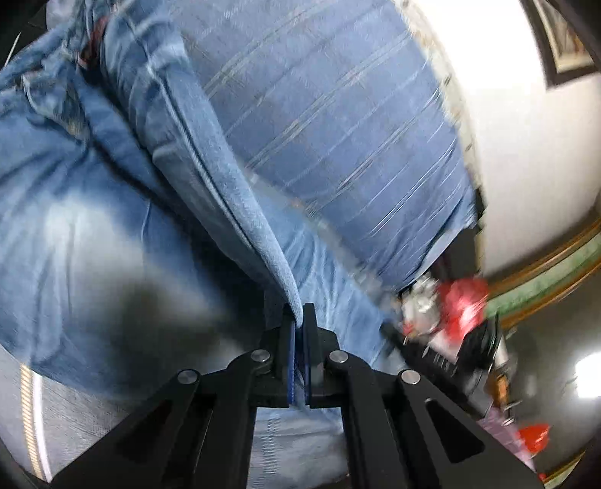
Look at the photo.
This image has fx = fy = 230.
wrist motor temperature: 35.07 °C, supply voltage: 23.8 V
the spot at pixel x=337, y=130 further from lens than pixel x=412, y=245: No
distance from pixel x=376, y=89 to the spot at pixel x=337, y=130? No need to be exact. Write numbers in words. Eleven centimetres
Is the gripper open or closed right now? The gripper is nearly closed, with its fingertips pinching a bit of blue fabric.
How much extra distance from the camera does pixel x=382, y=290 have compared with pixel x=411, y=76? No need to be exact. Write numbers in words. Thirty-six centimetres
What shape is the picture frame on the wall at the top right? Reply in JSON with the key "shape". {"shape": "rectangular"}
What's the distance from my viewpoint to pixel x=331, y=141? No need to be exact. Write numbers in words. Thirty-nine centimetres
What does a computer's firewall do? It filters network traffic to block unwanted connections.
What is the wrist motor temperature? 35.07 °C
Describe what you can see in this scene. A black gripper is holding the edge of some blue denim clothing, which is partly lifted. More denim lies spread out around it on a surface. In the background there is a pale wall with a framed picture, some red items and a bright light.
